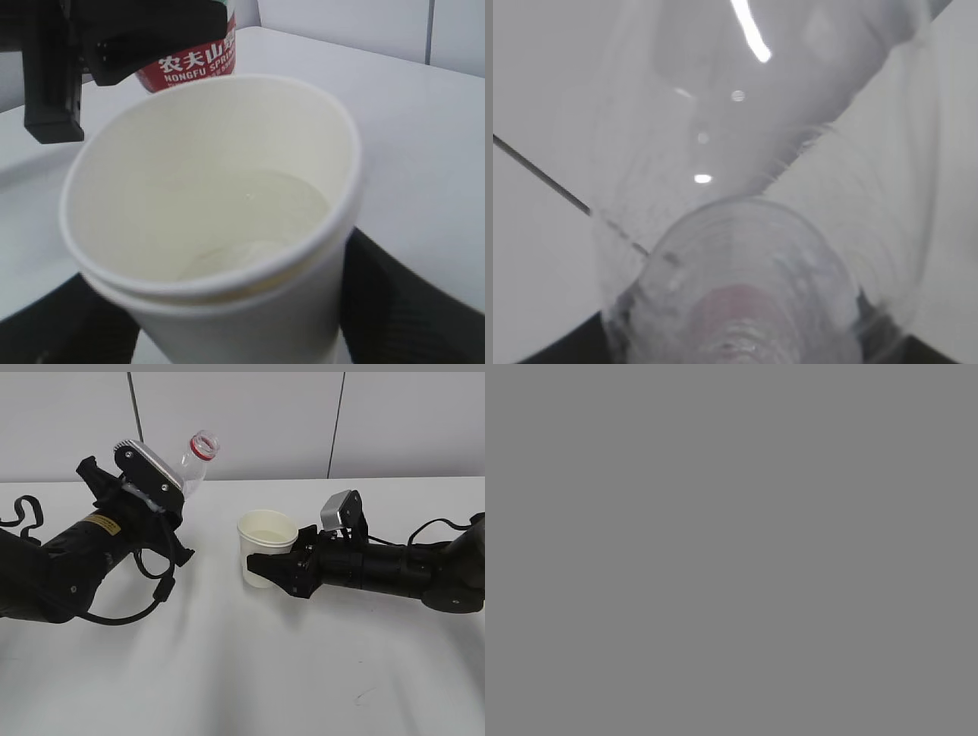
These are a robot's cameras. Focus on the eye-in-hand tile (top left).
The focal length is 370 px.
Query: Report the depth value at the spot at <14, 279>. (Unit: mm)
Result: 279 millimetres
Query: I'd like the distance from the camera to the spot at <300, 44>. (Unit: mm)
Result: 616 millimetres
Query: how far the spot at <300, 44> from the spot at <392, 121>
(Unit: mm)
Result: 318 millimetres
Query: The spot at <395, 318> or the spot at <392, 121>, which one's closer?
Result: the spot at <395, 318>
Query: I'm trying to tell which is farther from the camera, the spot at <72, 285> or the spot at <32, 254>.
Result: the spot at <32, 254>
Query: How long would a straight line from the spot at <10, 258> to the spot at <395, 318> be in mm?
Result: 315 millimetres
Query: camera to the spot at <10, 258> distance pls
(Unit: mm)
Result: 301 millimetres
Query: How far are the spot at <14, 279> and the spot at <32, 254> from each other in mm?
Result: 25 millimetres
